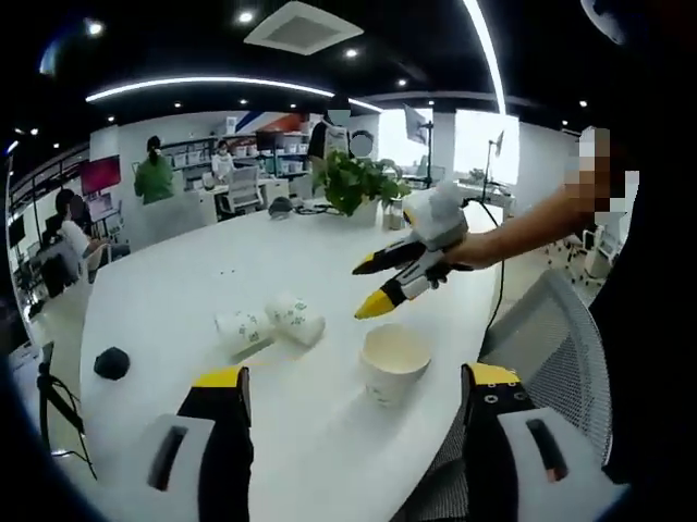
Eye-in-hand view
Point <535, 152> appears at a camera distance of 362.8 centimetres.
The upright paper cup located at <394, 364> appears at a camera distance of 20.3 centimetres.
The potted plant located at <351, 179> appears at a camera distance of 79.3 centimetres.
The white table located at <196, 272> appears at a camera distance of 55.3 centimetres.
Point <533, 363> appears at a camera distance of 23.4 centimetres.
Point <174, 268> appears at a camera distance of 56.8 centimetres.
